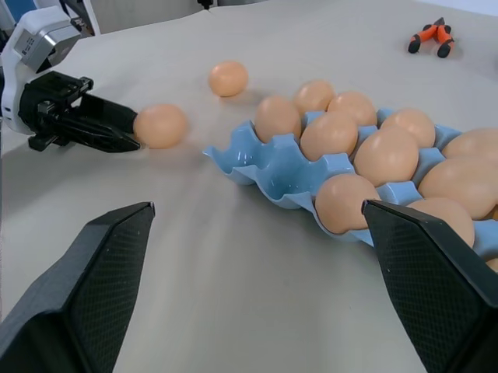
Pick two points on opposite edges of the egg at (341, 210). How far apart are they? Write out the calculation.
True span ≈ 3.9 cm
Opposite edges: (332, 232), (357, 175)
Span in pixels = √((357 − 332)² + (232 − 175)²) = 62 px
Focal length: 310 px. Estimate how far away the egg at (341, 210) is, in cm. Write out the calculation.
Depth = focal length × true span / span in pixels = 310 × 3.9 / 62 = 19.5 cm
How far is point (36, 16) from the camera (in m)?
0.23
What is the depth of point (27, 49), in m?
0.24
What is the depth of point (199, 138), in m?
0.31
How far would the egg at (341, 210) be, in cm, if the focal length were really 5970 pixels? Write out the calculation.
Depth = focal length × true span / span in pixels = 5970 × 3.9 / 62 = 375.5 cm
